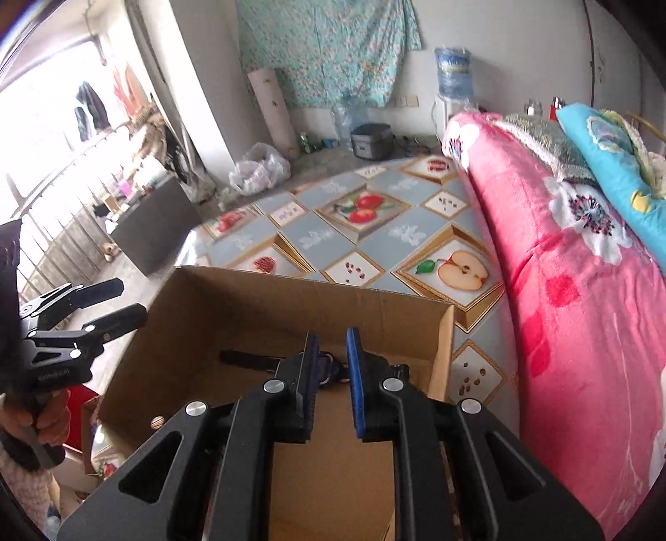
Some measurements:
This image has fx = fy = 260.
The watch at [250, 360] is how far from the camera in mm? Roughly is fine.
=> 289
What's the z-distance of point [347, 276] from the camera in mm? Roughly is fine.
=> 349
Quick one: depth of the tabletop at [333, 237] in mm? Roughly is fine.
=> 406
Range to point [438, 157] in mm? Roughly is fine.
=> 505
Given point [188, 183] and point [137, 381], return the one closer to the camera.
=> point [137, 381]
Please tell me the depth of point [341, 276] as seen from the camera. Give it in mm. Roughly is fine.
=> 352
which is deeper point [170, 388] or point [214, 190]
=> point [214, 190]
